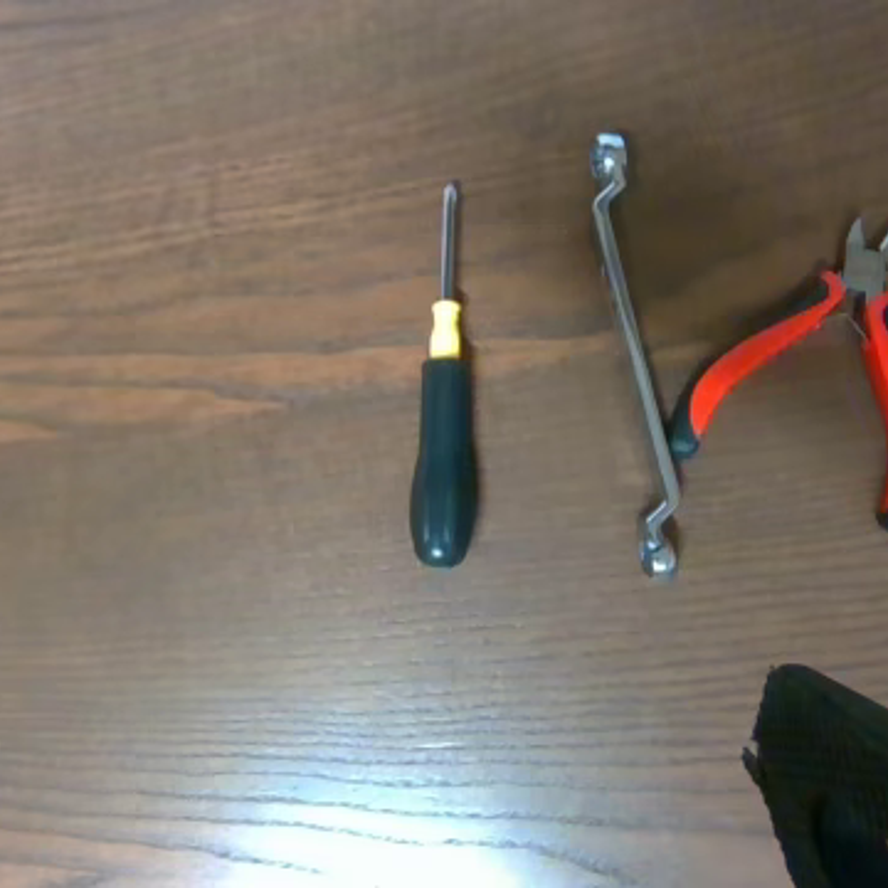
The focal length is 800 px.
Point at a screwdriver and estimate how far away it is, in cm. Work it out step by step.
Location: (447, 457)
Edge pixels: (444, 215), (444, 566)
Size in the image = 566 - 215 = 351 px
Actual size ≈ 13.8 cm
Depth = focal length * actual size / size in the image = 800 * 13.8 / 351 = 31.5 cm
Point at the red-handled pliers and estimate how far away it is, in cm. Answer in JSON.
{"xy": [852, 284], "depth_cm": 27.0}
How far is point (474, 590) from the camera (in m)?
0.295
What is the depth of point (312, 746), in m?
0.301
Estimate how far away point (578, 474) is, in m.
0.292
